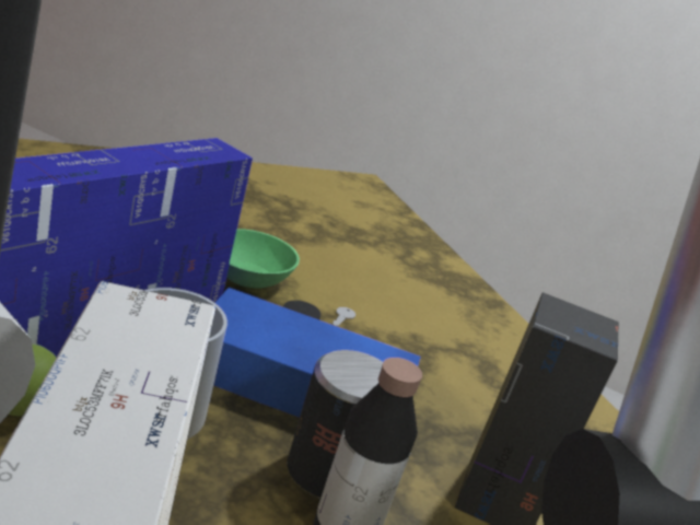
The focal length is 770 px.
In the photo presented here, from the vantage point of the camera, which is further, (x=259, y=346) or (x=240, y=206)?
(x=240, y=206)

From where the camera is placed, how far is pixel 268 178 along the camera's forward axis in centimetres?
128.1

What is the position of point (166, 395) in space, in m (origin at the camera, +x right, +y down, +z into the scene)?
(-0.070, 0.051, 0.294)

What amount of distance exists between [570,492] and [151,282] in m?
0.479

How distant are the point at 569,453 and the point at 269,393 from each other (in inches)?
13.79

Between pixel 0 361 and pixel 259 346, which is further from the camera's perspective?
pixel 259 346

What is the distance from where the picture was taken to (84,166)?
2.219ft

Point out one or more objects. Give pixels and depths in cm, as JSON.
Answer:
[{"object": "bottle", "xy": [373, 450], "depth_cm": 55.9}, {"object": "bowl", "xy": [260, 258], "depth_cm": 99.3}, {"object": "box", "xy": [538, 410], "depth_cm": 62.7}]

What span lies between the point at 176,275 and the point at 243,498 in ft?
0.870

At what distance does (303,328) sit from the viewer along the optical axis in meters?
0.789

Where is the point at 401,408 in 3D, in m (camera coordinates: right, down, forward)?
(0.038, 0.106, 0.557)

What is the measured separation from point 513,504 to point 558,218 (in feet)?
7.352

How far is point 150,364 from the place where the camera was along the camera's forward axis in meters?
0.308

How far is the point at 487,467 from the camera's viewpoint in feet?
2.170

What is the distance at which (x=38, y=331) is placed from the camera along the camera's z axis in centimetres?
69.1

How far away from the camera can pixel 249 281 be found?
0.911 meters

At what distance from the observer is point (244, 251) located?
3.253ft

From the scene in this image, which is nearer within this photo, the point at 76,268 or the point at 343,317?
the point at 76,268
